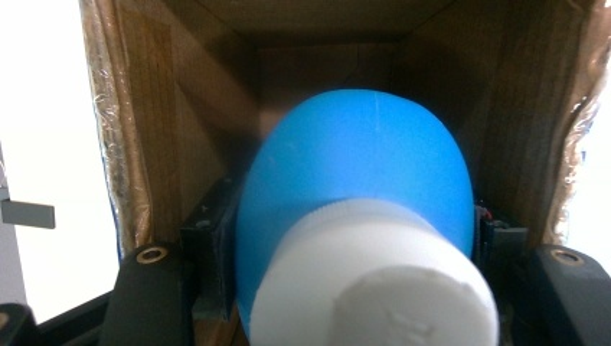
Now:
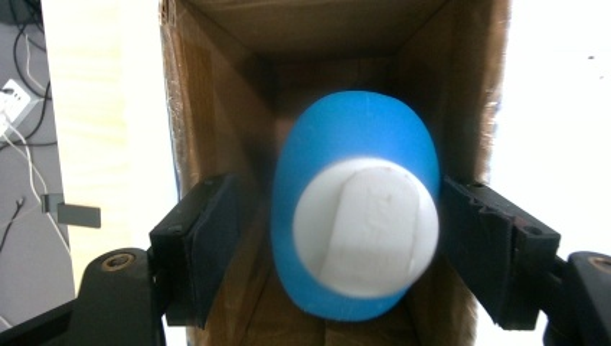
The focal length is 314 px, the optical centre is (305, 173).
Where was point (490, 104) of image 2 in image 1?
[581, 126]
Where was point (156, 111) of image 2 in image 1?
hidden
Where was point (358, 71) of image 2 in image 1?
[357, 58]
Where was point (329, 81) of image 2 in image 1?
[323, 69]
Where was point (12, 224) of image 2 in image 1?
out of view
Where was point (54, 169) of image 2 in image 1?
hidden
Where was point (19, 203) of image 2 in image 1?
out of view
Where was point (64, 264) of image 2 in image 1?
hidden
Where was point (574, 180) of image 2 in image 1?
[585, 189]
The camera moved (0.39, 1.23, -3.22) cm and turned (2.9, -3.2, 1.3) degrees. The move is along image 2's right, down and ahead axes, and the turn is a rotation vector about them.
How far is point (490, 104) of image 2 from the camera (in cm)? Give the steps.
In image 1: (581, 126)
Lens distortion: small
With the camera's turn undone = (581, 126) rotated by (-2.9, 3.2, -1.3) degrees = (611, 133)
Parallax in x = 611 - 490 = 121 px
Pixels from centre = 611 - 305 = 306 px
Depth = (focal length * move right - pixels from centre * move ahead) / parallax = (314 * 0.39 - 306 * (-3.22)) / 121 = (122.46 - (-985.32)) / 121 = 1107.78 / 121 = 9.2 cm
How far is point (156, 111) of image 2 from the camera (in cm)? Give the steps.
In image 1: hidden, so can't triangulate
Depth: about 27.4 cm
